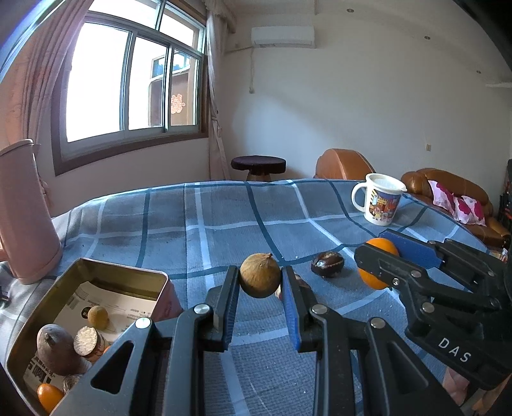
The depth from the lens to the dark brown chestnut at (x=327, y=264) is 233mm.
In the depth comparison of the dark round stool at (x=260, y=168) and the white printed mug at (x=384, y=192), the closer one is the white printed mug.
